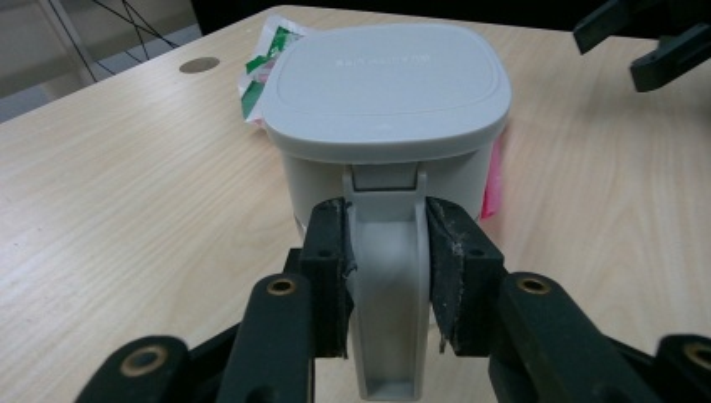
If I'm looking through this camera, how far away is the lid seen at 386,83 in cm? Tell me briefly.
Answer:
That's 9.9 centimetres.
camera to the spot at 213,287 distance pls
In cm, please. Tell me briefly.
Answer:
About 19.9 centimetres.
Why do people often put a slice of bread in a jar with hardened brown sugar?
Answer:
The sugar absorbs moisture from the bread and becomes soft again.
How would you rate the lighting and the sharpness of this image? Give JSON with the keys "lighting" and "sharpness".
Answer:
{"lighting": "somewhat dim indoor light", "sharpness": "slightly soft"}
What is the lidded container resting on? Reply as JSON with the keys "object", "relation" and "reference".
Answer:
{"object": "lidded container", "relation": "on", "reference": "light wooden table"}
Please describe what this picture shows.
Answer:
A black two-fingered gripper holds the handle of a pale grey lidded container on a light wood-grain table, with a colourful packet partly hidden behind it.
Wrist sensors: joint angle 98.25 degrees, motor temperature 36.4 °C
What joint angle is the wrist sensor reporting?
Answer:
The reported joint angle is 98.25 degrees.
